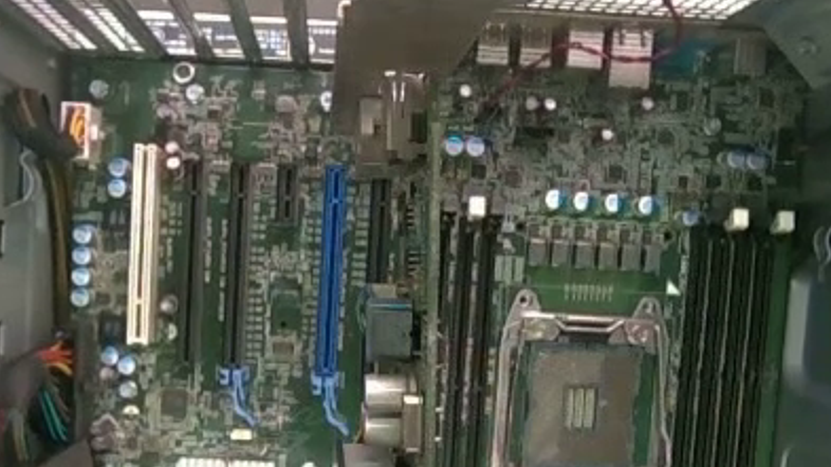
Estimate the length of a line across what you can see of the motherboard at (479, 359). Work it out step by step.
Physical span ≈ 30.1 cm
Edge pixels: (102, 359), (774, 359)
Apparent span = 774 - 102 = 672 px
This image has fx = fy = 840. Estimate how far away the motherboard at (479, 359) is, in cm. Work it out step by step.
Depth = focal length × physical span / apparent span = 840 × 30.1 / 672 = 37.6 cm
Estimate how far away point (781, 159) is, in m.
0.369
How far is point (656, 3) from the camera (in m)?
0.308
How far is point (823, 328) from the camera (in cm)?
35.0
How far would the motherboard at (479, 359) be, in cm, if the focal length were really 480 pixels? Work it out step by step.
Depth = focal length × physical span / apparent span = 480 × 30.1 / 672 = 21.5 cm
